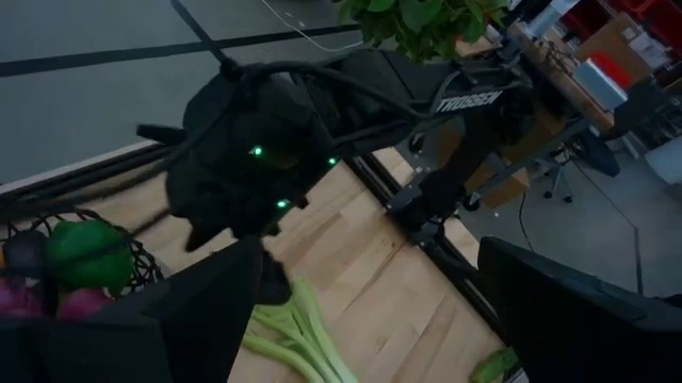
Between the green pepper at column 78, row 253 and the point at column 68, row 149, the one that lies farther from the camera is the point at column 68, row 149.
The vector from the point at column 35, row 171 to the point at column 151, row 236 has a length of 100.9 centimetres.
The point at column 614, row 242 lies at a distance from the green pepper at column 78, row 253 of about 439.2 centimetres.
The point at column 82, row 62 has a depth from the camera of 147.9 centimetres.
